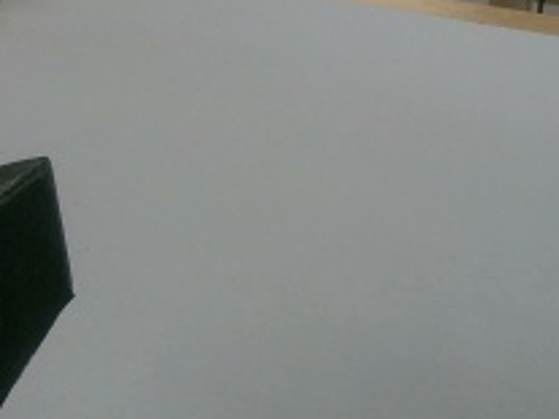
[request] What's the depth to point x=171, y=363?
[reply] About 19.0 cm.
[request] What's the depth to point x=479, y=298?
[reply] About 20.2 cm.
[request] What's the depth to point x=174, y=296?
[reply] About 21.3 cm.
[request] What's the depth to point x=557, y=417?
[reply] About 16.4 cm.
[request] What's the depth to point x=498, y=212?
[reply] About 23.9 cm.
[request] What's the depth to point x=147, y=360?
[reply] About 19.1 cm.
